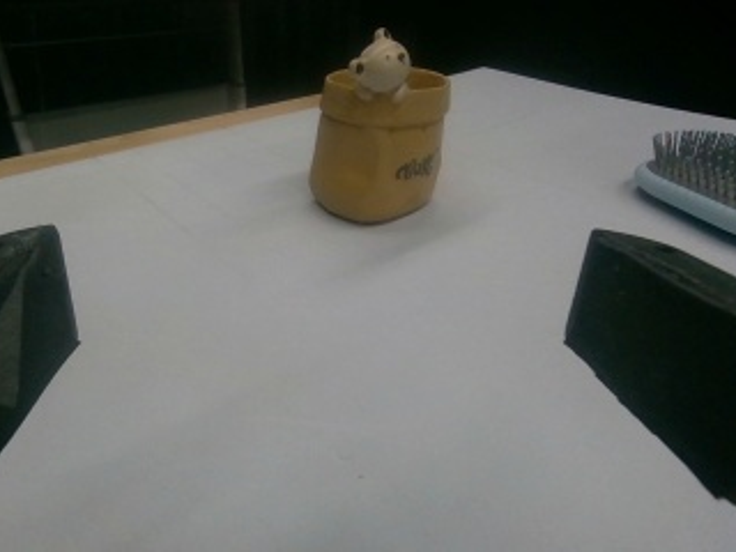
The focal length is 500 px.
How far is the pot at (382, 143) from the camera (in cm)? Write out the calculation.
Physical size ≈ 7.6 cm
Edges: (318, 136), (441, 153)
Size in the image = √((441 − 318)² + (153 − 136)²) = 124 px
Distance from the camera = focal length × physical size / size in the image = 500 × 7.6 / 124 = 30.6 cm
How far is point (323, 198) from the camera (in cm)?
31.3
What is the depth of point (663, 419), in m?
0.070
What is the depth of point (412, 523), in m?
0.150
